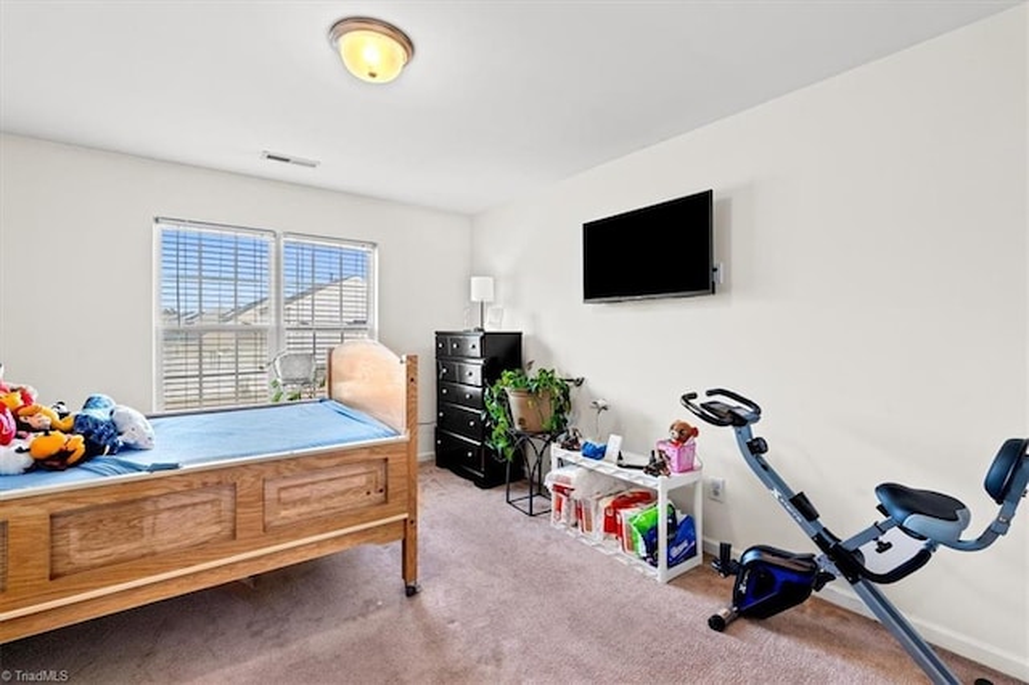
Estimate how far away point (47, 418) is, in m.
1.787
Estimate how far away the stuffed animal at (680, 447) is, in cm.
253.3
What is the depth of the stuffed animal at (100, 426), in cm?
182.8
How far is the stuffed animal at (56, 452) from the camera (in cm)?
163.9
